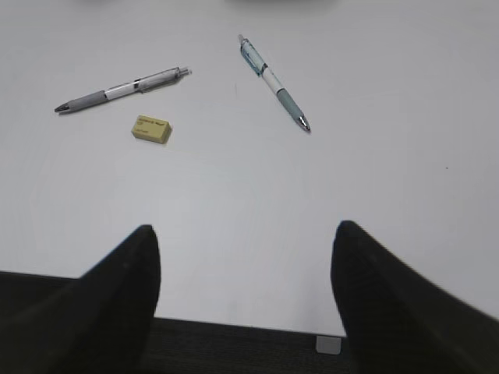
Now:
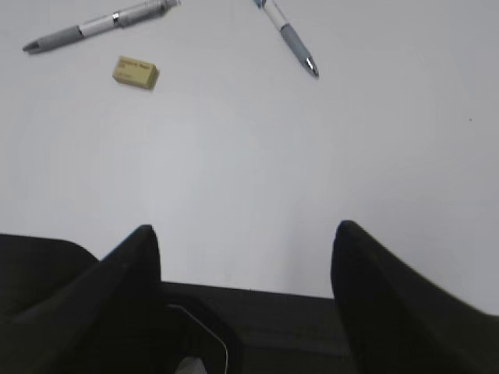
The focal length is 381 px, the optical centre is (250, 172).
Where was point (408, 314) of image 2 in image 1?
on the gripper
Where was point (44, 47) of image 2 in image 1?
[73, 108]
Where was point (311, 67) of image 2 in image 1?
[304, 124]
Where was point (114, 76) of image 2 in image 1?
[132, 132]
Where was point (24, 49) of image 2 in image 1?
[56, 110]
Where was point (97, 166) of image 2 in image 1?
[113, 209]
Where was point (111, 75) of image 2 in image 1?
[130, 131]
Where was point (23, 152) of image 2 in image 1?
[47, 197]
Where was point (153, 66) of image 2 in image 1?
[167, 123]
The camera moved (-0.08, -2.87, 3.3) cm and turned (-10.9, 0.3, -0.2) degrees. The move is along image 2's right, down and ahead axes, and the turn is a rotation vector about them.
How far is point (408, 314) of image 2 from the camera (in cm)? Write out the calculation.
In image 1: it moves with the camera, so can't triangulate
Estimated depth ≈ 7.2 cm
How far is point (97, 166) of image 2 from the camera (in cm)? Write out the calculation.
In image 1: (113, 209)
Lens distortion: small
Corrected for the turn = (113, 209) rotated by (10.9, -0.3, 0.2) degrees = (111, 136)
Disparity in y = 136 - 166 = -30 px
Pixels from centre = 136 - 172 = -36 px
Depth = (focal length × move down - pixels from centre × move ahead) / disparity = (381 × (-2.87) - (-36) × 3.3) / (-30) = (-1093.47 - (-118.8)) / (-30) = -974.67 / (-30) = 32.5 cm
